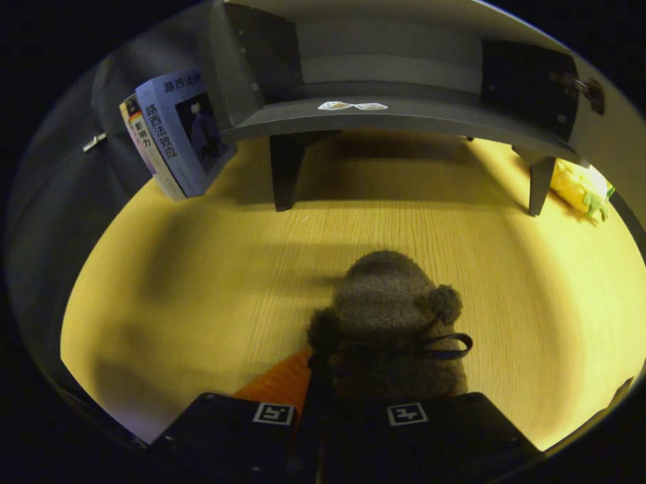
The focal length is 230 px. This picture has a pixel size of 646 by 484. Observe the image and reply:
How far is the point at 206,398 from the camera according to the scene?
0.065 metres

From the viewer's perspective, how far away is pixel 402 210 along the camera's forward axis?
0.755 ft

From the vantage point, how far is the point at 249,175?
331 mm

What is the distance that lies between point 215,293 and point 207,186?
222 millimetres

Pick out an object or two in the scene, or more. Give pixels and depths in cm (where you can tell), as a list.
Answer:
- small metal handle (93, 142)
- yellow plush toy (581, 190)
- yellow wooden floor (206, 272): 22.1 cm
- pale panel (634, 171)
- dark grey shoe cabinet (384, 116): 14.3 cm
- metal hinge (589, 90)

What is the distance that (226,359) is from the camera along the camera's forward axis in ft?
0.521

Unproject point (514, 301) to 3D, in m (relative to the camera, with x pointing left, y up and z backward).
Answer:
(-0.159, -0.056, -0.142)

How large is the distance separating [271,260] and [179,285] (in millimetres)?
115

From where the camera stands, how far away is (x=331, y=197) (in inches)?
10.22

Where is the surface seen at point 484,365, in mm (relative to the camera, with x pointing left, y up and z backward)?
(-115, -103, -117)

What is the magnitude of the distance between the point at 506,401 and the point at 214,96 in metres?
0.361

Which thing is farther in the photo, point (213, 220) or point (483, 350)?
point (213, 220)

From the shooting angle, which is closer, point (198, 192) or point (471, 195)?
point (471, 195)

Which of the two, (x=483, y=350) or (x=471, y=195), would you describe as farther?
(x=471, y=195)

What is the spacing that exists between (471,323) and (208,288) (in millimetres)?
236

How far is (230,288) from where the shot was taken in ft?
0.666

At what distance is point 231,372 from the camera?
0.494 feet

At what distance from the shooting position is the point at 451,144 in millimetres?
325
